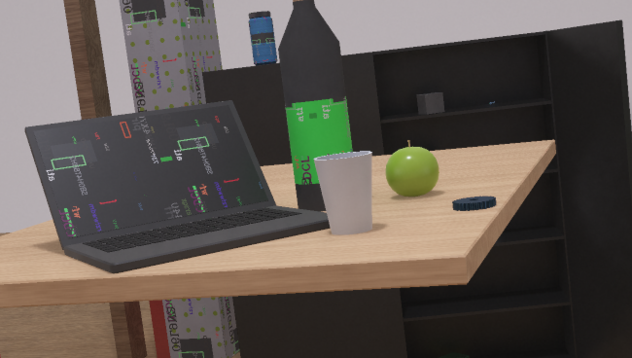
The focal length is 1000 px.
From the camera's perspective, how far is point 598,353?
244.4cm

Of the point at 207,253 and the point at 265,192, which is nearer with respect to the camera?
the point at 207,253

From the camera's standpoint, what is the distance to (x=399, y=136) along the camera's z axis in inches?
108.70

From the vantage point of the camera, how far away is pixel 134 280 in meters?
1.102

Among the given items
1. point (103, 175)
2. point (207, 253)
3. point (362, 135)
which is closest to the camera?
point (207, 253)

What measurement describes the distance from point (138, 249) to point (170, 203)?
0.637ft

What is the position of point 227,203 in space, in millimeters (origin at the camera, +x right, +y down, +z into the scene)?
(-125, 35, 1412)

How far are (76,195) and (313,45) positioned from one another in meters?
0.378

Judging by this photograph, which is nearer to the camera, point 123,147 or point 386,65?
point 123,147

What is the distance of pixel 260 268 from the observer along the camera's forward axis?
1.054 m

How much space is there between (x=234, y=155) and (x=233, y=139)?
28 mm

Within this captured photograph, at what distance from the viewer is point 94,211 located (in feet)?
4.388

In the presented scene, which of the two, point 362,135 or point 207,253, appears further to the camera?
point 362,135

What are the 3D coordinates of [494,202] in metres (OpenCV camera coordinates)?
(0.226, 0.030, 1.259)

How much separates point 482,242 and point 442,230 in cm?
6.4

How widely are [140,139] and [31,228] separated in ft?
1.047

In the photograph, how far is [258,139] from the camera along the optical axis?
8.538ft

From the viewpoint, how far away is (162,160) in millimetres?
1417

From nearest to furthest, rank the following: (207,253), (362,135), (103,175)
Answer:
(207,253) → (103,175) → (362,135)

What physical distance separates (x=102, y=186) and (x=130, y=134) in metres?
0.098

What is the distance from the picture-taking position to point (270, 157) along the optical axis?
260.5cm

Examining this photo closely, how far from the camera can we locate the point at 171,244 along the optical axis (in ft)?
3.938

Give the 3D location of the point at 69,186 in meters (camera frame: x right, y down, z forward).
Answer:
(-0.328, 0.010, 1.345)
